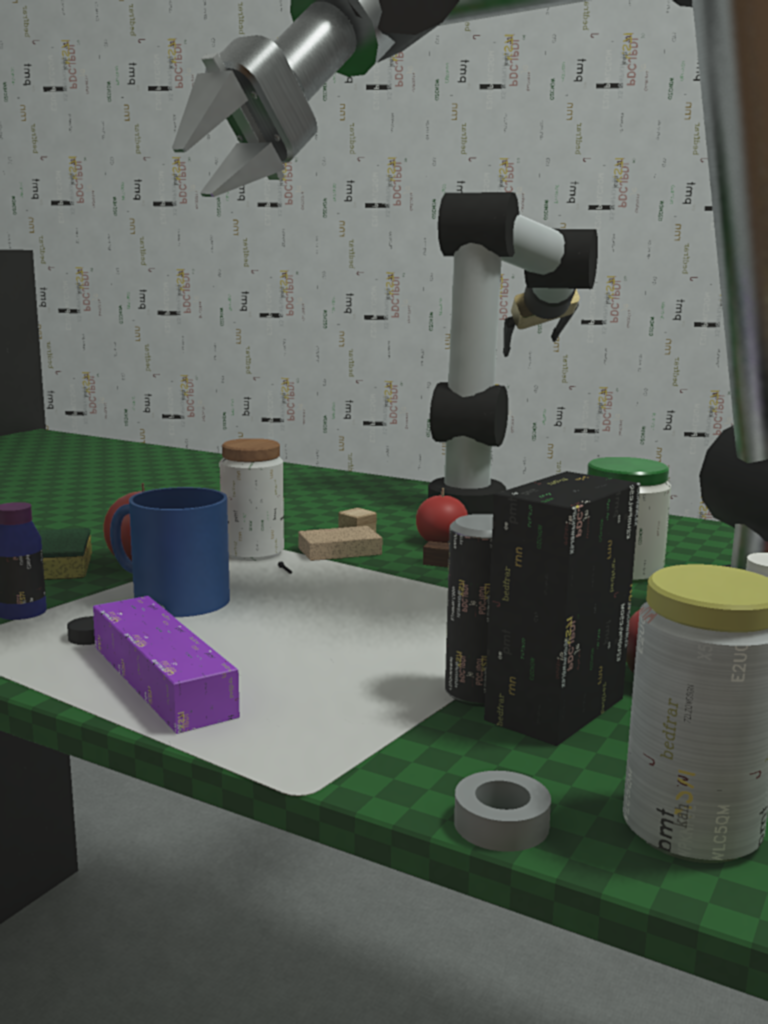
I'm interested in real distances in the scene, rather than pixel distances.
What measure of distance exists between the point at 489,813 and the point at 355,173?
2.951 metres

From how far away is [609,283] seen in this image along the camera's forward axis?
10.486 feet

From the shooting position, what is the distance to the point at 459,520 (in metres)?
0.714

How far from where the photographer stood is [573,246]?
49.30 inches

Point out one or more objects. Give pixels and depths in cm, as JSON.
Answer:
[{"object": "box", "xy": [559, 602], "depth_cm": 64.3}]

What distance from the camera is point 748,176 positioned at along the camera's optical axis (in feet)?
2.498

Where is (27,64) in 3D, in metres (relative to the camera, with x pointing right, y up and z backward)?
(-1.176, 1.476, -3.254)

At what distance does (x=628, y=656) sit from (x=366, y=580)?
32.4cm

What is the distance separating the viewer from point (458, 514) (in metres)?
1.105

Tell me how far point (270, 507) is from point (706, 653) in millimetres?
616

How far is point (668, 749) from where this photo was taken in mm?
528

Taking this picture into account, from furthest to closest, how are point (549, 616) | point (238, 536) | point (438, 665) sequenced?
point (238, 536)
point (438, 665)
point (549, 616)

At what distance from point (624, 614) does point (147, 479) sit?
35.23 inches

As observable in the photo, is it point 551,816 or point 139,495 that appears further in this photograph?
point 139,495

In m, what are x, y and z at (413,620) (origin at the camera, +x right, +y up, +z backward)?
(0.027, -0.098, -0.892)

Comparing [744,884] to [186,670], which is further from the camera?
[186,670]

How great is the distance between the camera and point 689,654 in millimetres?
510

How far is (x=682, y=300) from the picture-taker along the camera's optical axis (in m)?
3.181
